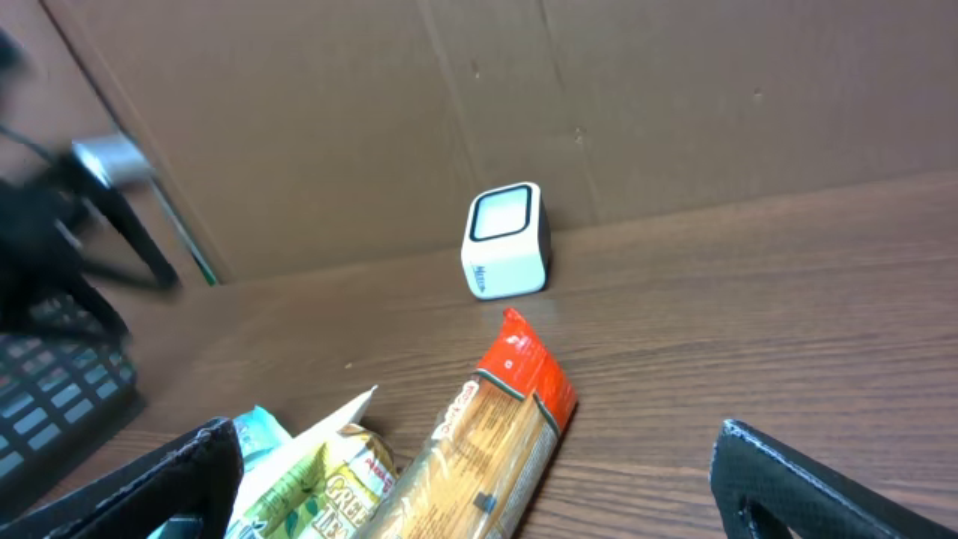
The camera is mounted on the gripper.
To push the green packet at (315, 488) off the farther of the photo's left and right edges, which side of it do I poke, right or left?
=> left
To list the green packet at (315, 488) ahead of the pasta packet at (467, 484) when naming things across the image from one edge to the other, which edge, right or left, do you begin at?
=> left
